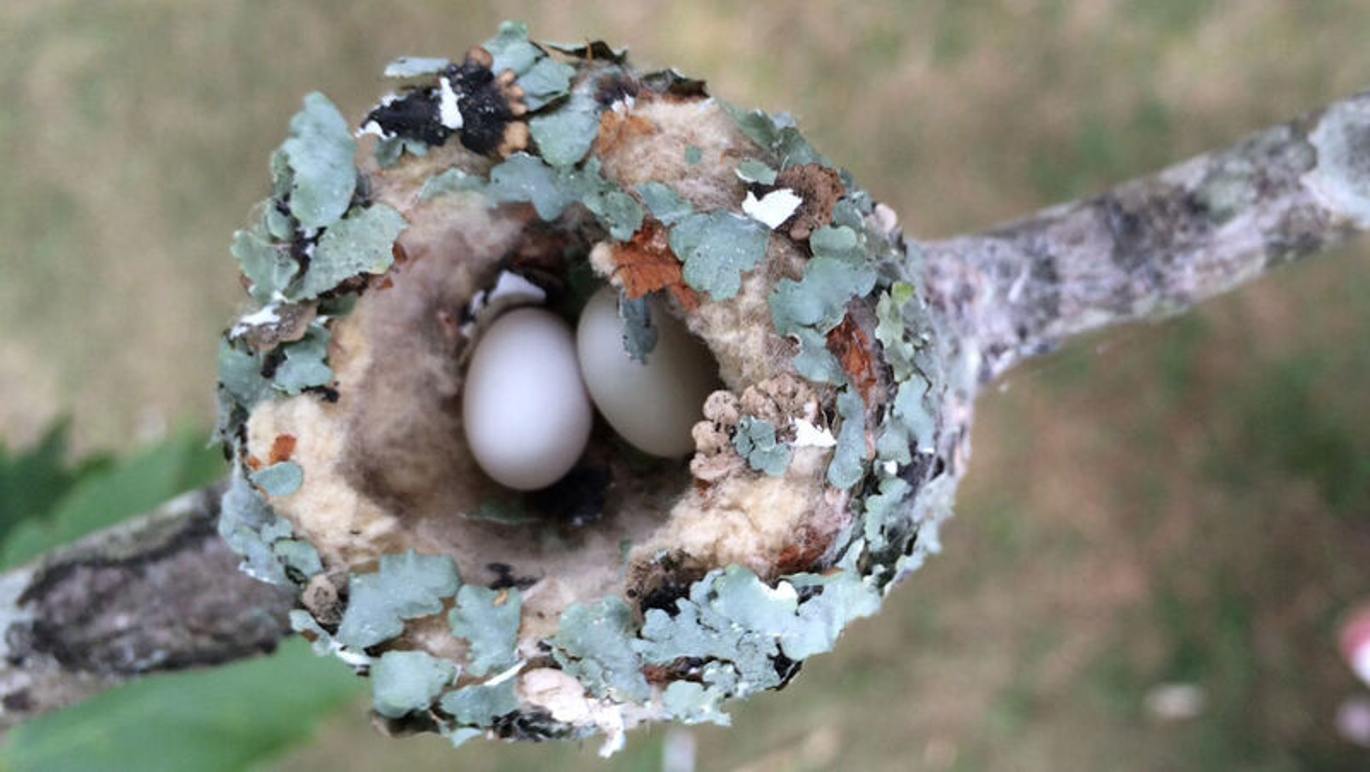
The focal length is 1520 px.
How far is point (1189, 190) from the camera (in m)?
0.11
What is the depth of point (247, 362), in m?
0.09
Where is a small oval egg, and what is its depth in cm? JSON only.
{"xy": [526, 401], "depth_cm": 9.9}
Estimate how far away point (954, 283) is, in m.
0.11
